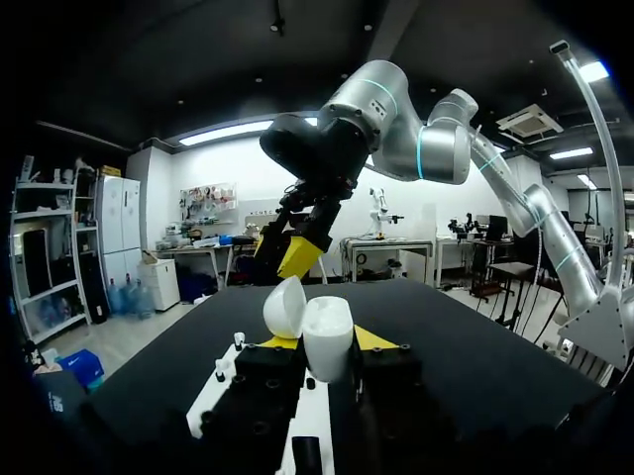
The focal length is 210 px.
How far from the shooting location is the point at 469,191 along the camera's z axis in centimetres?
314.2

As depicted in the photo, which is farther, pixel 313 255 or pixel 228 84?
pixel 228 84

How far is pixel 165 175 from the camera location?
2.720 m

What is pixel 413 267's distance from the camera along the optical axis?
311.1 cm

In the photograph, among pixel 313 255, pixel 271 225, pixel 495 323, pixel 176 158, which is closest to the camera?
pixel 313 255

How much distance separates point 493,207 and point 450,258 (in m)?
1.539

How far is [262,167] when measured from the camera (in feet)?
9.768

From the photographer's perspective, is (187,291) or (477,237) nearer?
(187,291)

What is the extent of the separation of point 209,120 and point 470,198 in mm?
4676

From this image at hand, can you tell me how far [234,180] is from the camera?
2.961m

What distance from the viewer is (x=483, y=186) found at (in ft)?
10.358

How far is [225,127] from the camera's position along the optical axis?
2370 mm

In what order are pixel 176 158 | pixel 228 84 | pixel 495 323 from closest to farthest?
pixel 495 323 → pixel 228 84 → pixel 176 158

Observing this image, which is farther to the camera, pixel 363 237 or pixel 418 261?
pixel 418 261

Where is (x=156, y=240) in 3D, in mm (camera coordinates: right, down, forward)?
(-2887, -136, 2539)

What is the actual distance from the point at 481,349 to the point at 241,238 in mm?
2590

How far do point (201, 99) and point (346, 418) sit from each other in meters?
3.704

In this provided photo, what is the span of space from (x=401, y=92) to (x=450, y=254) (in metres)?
3.581

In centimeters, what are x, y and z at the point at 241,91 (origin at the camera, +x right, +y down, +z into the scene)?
(-132.5, -231.5, 220.0)

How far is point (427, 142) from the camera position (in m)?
0.259

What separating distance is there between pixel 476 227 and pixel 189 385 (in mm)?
3542

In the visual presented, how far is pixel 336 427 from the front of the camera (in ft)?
0.513

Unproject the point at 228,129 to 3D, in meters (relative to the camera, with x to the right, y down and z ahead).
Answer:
(-1.507, -1.756, 2.413)
